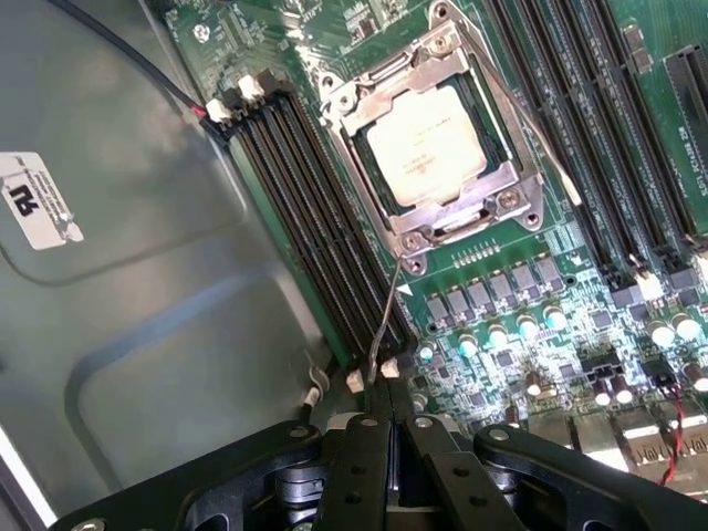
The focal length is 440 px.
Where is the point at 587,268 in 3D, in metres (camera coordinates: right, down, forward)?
(0.102, -0.001, 0.188)

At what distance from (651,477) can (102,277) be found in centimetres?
22.6

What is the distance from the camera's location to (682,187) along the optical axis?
17.0cm

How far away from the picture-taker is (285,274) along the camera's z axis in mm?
235

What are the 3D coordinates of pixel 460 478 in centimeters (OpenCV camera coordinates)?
(2.0, 3.9, 8.1)

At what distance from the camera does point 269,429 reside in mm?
105

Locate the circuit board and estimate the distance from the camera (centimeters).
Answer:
[520, 277], 19.1 centimeters

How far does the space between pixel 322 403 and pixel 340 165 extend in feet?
0.389

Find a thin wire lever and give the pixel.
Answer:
[379,334]

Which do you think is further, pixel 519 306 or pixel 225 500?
pixel 519 306

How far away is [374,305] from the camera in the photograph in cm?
22.1

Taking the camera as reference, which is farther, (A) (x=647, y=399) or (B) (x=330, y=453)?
(A) (x=647, y=399)

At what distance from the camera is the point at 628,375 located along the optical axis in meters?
0.195

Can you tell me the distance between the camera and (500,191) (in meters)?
0.185

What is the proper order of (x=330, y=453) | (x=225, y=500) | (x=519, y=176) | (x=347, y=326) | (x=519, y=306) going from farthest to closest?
1. (x=347, y=326)
2. (x=519, y=306)
3. (x=519, y=176)
4. (x=330, y=453)
5. (x=225, y=500)

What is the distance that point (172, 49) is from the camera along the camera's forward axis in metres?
0.217

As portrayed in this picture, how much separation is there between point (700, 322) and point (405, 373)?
0.423 feet

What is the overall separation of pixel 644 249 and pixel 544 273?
0.128 feet

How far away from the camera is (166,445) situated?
140mm

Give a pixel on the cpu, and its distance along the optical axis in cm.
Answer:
(426, 145), 18.7 cm
